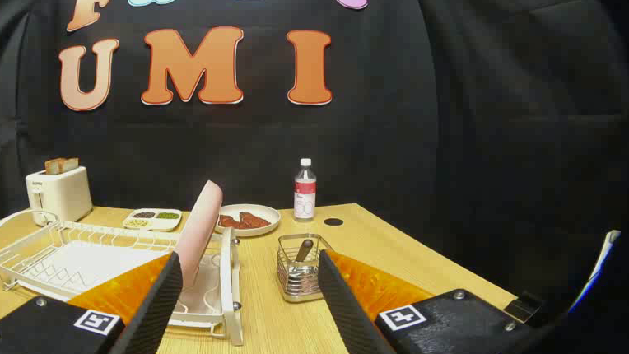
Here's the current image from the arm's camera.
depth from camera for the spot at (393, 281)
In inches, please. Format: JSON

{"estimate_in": 4.5}

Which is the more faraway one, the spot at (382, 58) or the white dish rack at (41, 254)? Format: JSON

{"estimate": "spot at (382, 58)"}

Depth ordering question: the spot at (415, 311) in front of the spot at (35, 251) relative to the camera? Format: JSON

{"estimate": true}

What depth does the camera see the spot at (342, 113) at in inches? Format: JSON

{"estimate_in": 35.7}

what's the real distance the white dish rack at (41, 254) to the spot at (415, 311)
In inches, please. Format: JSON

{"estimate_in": 24.3}

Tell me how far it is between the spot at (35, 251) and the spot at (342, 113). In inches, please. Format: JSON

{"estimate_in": 39.1}

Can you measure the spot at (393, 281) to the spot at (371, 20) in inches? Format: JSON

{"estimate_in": 42.6}

